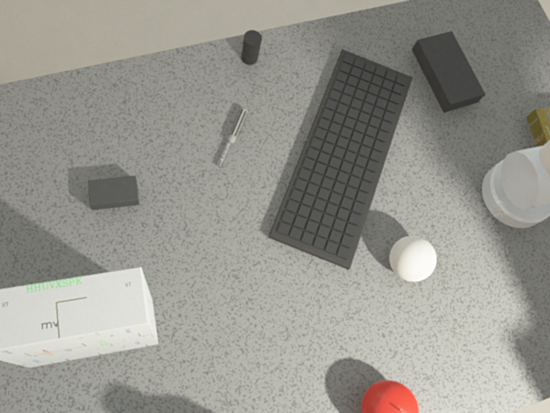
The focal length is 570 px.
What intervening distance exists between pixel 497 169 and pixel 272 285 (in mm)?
405

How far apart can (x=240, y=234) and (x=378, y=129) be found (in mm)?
286

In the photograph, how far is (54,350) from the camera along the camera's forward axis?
2.111ft

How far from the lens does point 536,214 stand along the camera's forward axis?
0.896 metres

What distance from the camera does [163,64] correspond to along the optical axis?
930 millimetres

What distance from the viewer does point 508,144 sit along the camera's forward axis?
0.973 meters

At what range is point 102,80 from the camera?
905 millimetres

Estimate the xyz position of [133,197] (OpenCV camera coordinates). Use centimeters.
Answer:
(-20.4, -1.2, 82.5)

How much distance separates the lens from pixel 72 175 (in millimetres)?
848

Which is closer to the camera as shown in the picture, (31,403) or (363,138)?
(31,403)

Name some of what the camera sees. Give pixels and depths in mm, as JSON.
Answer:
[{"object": "screwdriver", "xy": [234, 132], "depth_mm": 894}, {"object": "keyboard", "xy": [342, 161], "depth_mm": 903}, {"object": "block", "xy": [113, 192], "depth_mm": 823}, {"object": "ball", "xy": [412, 258], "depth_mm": 812}]

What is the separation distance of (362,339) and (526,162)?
34.6 cm

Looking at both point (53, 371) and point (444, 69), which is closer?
point (53, 371)

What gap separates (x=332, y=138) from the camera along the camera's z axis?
91.0 cm

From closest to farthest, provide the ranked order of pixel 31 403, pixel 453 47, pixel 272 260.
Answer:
pixel 31 403, pixel 272 260, pixel 453 47

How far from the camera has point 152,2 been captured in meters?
1.952

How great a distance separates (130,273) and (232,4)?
1588mm

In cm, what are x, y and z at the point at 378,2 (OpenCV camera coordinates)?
(37.6, -74.3, 208.7)
